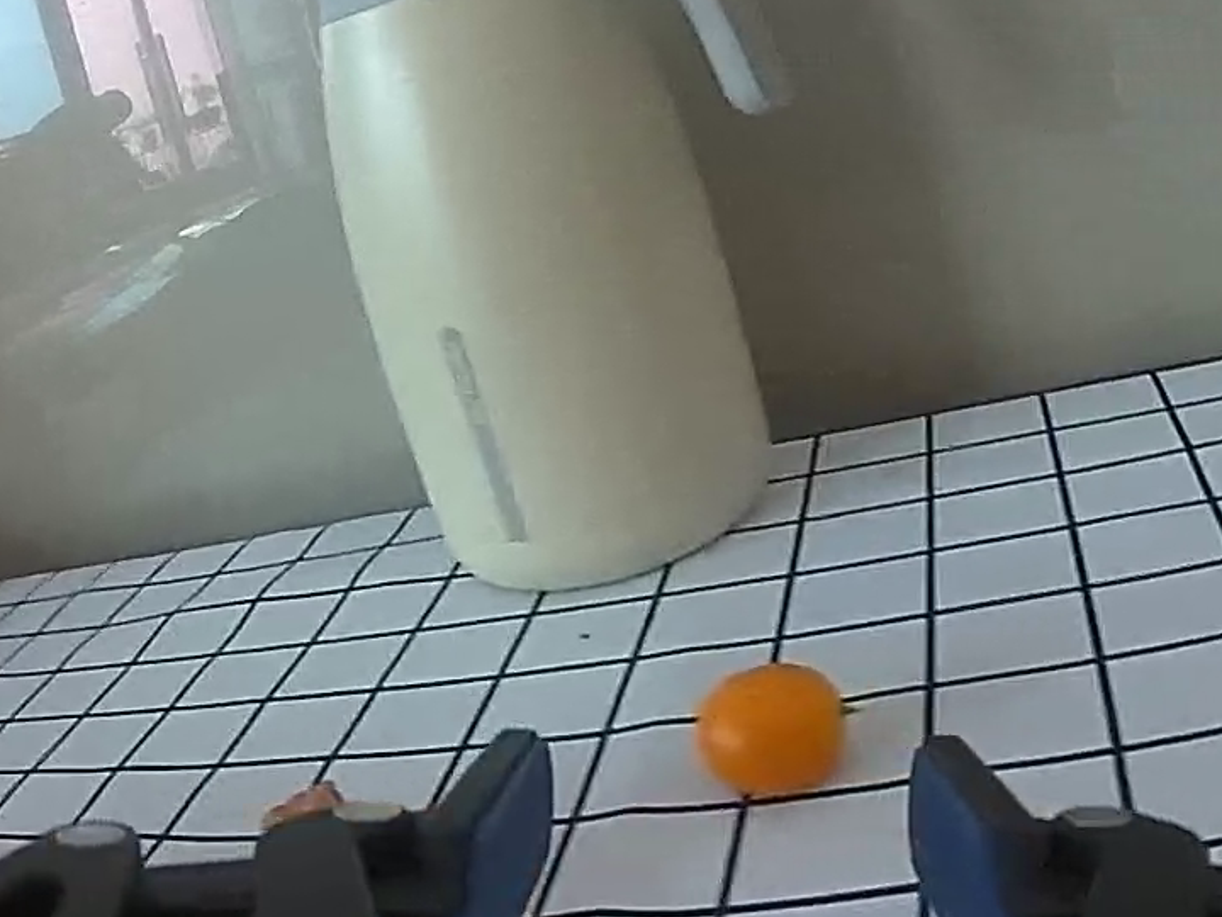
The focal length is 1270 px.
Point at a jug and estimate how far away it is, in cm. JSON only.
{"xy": [555, 257], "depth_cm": 40.8}
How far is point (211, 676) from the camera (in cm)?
45.4
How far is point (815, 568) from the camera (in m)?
0.42
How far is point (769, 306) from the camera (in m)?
0.54
